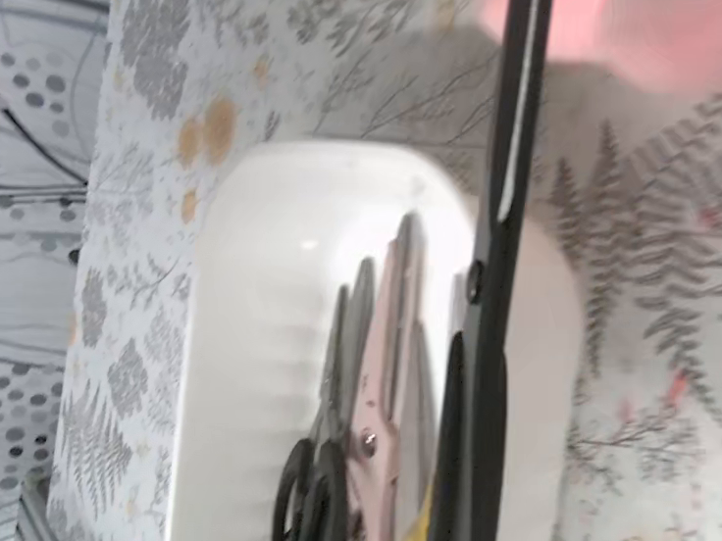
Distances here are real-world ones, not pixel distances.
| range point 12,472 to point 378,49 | 0.609 metres. |
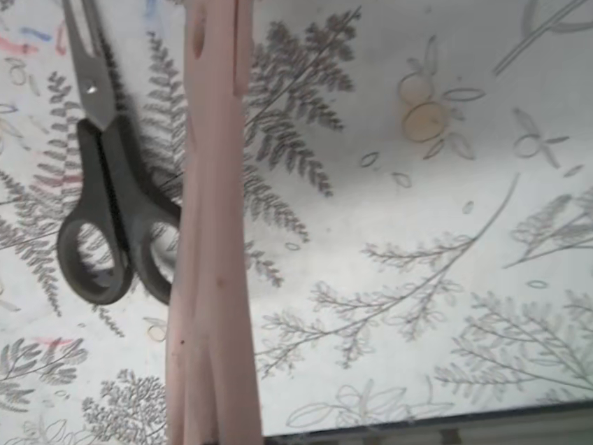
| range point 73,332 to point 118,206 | 0.067 metres. |
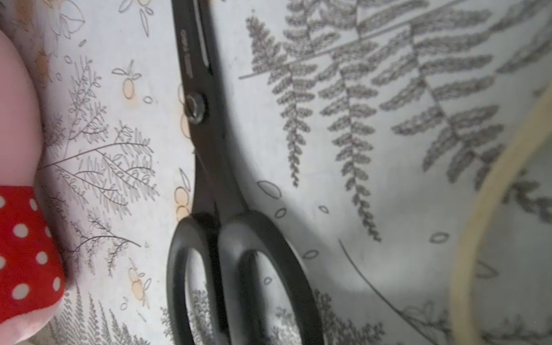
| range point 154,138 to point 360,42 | 0.094 metres. |
